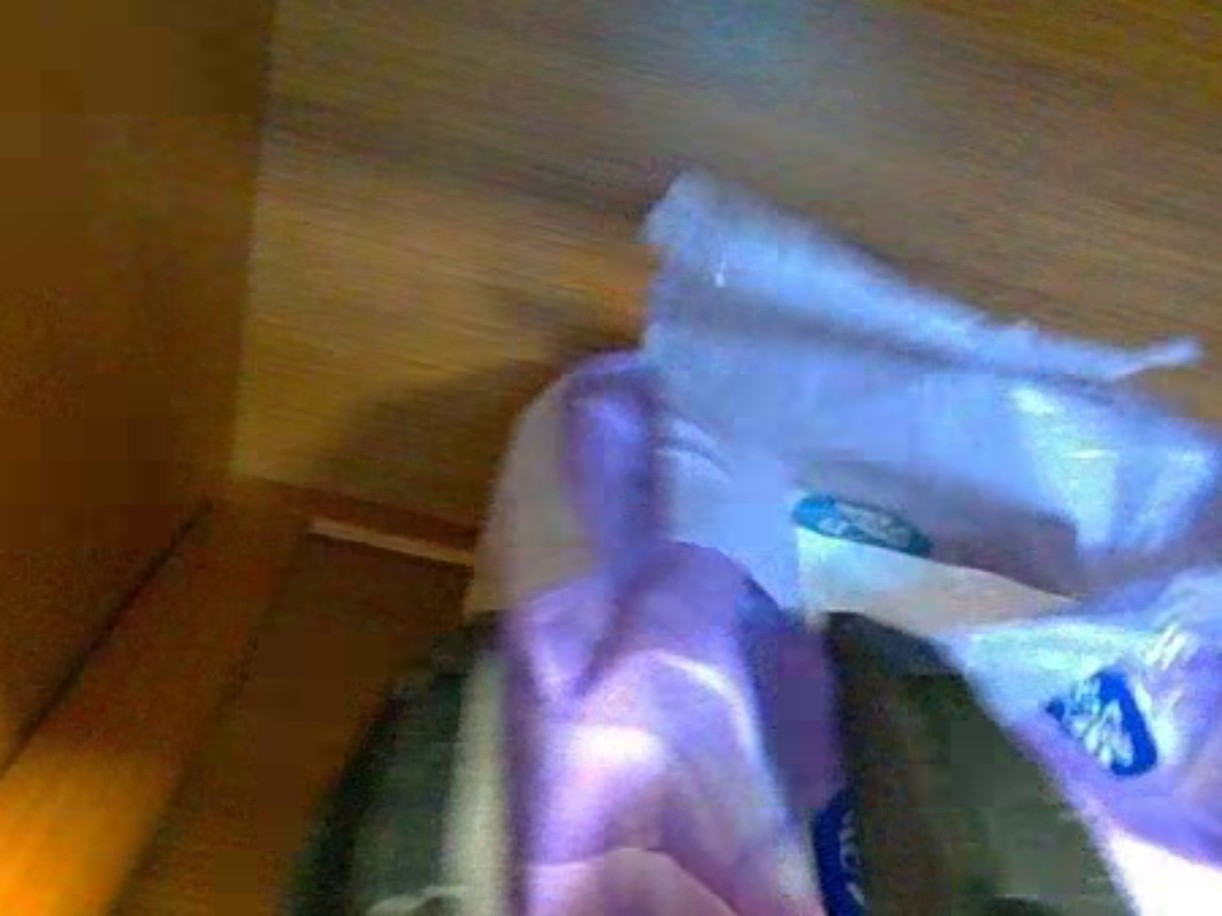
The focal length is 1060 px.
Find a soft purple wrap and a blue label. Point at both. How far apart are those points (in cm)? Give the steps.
Soft purple wrap: at (825, 440), depth ≈ 14.8 cm
Blue label: at (1101, 714), depth ≈ 12.7 cm
Gap in the image plane ≈ 4.7 cm
Depth gap = 14.8 - 12.7 = 2.1 cm
Distance = sqrt(gap in the image plane^2 + depth gap^2) = sqrt(4.7^2 + 2.1^2) = 5.1 cm
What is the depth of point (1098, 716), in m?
0.13
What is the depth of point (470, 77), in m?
0.26
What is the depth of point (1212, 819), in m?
0.12
